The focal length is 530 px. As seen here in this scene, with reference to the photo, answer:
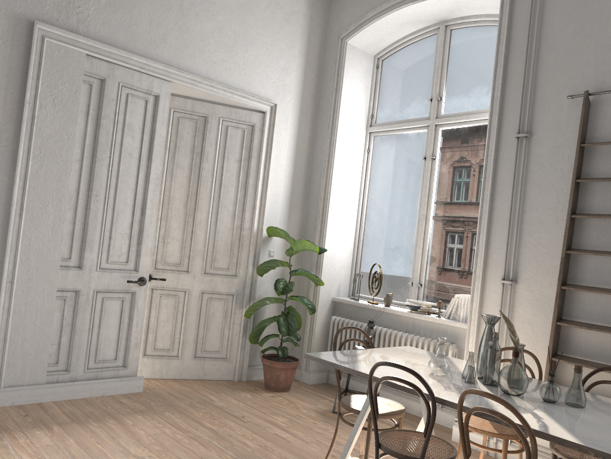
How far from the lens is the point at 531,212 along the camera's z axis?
13.4ft

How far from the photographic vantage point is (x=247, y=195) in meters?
5.50

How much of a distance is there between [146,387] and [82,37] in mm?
3082

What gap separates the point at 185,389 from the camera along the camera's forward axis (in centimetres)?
497

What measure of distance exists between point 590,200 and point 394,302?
7.56 feet

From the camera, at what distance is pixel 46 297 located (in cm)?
420

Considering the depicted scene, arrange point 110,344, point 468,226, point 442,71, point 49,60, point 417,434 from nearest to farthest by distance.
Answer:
point 417,434 < point 49,60 < point 110,344 < point 468,226 < point 442,71

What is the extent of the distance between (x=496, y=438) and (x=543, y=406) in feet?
5.17

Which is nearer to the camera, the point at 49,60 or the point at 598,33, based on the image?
the point at 598,33

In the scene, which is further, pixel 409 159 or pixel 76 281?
pixel 409 159

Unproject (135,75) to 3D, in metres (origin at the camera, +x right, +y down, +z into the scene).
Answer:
(-1.48, -1.38, 4.60)

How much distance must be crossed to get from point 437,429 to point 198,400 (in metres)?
2.11

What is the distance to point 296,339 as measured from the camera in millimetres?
5256

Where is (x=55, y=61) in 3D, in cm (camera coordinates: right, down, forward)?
(-196, -135, 415)

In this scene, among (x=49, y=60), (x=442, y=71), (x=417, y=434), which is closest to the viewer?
(x=417, y=434)

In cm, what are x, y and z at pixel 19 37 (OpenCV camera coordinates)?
(-215, -147, 397)

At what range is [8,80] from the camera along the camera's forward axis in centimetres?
394

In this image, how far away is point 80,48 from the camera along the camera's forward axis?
426 cm

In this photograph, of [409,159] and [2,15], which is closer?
[2,15]

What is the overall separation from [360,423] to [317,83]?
4027mm

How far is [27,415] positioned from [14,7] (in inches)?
119

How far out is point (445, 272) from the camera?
5.18 m

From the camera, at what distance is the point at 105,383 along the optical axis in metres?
4.53
